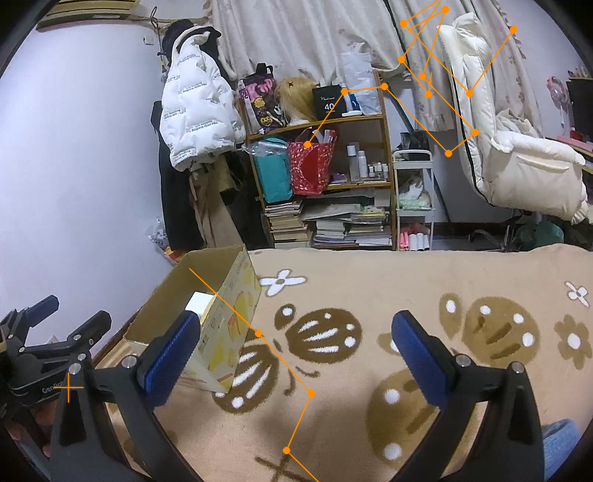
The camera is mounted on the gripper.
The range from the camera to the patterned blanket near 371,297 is 38.8 cm.
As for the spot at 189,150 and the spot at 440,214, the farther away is the spot at 440,214.
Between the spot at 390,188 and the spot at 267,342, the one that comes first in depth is the spot at 267,342.
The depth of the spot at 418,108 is 89.6 cm.
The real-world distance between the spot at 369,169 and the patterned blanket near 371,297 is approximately 89.0 cm.
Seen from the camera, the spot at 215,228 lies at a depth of 119.3 cm.
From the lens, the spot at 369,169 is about 109.3 cm away.
